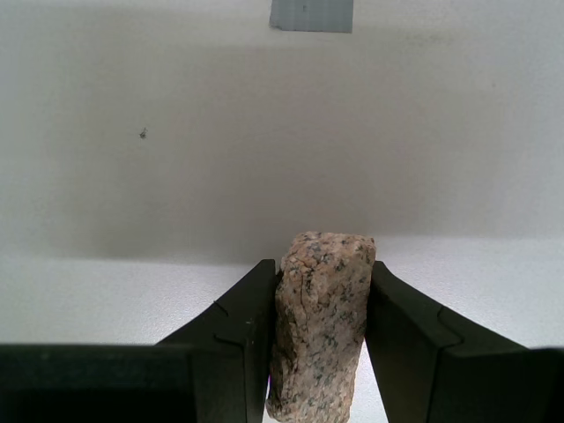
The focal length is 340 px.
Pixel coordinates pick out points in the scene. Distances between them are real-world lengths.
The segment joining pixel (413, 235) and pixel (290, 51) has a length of 3.0 inches.
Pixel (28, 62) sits 4.5 inches from the camera.
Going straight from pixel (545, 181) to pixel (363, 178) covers 2.6 inches.
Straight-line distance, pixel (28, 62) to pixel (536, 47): 6.9 inches.
